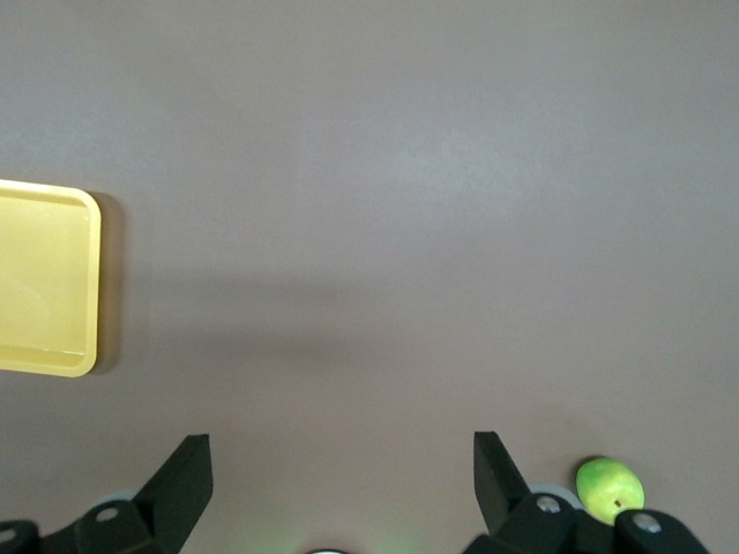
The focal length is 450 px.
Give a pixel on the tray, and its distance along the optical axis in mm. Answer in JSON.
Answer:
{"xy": [90, 283], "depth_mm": 600}

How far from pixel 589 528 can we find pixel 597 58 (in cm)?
63.6

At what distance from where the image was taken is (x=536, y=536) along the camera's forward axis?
0.307 ft

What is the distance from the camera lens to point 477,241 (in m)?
0.618

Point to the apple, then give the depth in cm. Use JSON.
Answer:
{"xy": [610, 487], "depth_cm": 59.9}

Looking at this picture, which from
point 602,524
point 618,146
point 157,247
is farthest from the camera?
point 157,247

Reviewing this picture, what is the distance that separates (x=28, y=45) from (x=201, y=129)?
0.254 m

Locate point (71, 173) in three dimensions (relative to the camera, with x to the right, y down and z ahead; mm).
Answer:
(-422, -147, 619)

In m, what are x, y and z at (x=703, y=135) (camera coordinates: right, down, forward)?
(0.440, -0.191, 0.588)

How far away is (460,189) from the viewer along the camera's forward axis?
60.8 cm

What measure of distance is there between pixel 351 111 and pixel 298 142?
0.271 ft

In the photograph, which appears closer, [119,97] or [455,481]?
[119,97]

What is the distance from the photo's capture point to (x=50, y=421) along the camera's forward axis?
2.218 feet

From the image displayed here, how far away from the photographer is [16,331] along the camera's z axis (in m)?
0.652

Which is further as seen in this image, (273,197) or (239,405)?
(239,405)

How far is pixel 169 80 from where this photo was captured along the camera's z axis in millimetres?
597

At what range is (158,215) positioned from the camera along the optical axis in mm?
625

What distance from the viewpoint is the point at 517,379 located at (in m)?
0.645

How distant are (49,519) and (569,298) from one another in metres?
0.868
